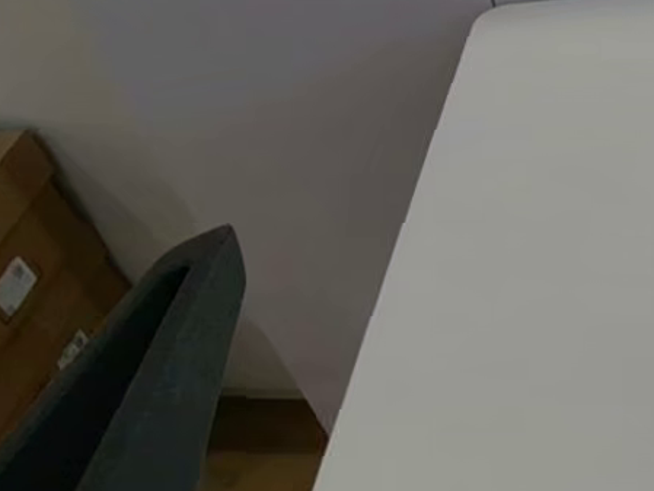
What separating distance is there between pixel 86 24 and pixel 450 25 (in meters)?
0.366

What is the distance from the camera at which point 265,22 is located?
92.7 cm

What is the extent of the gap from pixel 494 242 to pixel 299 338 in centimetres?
71.4

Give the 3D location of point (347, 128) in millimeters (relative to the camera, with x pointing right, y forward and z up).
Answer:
(25, 989, 119)

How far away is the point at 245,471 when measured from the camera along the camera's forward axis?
1479mm

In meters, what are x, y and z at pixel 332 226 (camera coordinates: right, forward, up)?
(0.011, 1.106, 0.021)

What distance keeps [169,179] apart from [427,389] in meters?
0.662

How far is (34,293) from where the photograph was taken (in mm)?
1214

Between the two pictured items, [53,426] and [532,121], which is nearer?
[53,426]

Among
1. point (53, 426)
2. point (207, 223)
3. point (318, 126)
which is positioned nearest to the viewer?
point (53, 426)

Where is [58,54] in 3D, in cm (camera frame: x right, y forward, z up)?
(-27.8, 111.0, 20.4)

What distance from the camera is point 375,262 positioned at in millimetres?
1132

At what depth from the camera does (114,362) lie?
0.104m

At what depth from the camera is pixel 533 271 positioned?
571 mm

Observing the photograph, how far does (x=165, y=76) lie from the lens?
101.5 cm

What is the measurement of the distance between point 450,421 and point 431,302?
0.094 metres

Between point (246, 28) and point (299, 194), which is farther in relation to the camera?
point (299, 194)

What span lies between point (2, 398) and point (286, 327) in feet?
1.104

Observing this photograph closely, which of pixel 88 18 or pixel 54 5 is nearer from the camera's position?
pixel 88 18

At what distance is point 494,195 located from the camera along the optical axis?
63.5cm

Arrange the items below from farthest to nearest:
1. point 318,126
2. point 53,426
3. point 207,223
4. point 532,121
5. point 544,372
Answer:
point 207,223 > point 318,126 > point 532,121 > point 544,372 > point 53,426

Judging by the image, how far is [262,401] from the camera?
155.3 cm

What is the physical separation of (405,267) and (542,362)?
128 mm
